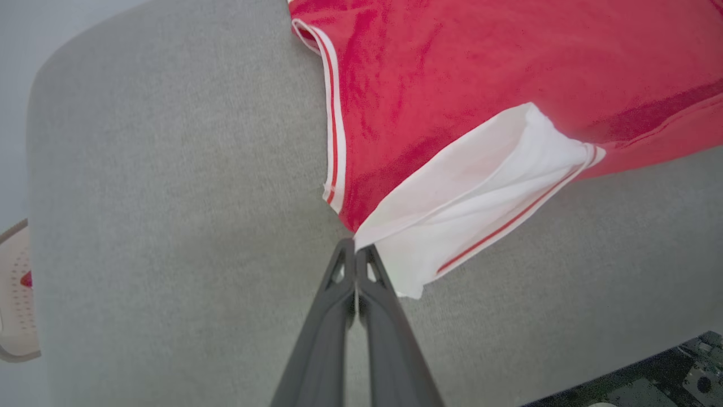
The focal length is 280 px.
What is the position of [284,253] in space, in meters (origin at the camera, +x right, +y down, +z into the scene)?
(-0.061, 0.047, 0.225)

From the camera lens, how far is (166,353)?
0.735ft

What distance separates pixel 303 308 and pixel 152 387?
14.7 cm

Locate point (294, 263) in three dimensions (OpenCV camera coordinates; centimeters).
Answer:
(-5.3, 5.4, 22.3)

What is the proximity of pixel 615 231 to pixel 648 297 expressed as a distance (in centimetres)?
6.0

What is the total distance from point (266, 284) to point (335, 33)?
0.733 feet

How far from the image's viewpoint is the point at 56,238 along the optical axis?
0.258 meters

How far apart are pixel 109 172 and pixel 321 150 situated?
212 millimetres

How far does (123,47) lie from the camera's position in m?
0.294

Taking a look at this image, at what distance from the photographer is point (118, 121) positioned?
270mm

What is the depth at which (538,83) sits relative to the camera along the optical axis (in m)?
0.227

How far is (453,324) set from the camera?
0.215 metres

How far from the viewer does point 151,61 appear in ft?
0.919

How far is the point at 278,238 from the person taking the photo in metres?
0.227

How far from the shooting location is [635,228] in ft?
0.698

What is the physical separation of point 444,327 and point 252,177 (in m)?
0.199

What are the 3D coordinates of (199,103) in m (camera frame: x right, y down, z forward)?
(-0.152, -0.087, 0.257)

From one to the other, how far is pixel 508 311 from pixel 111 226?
1.161ft
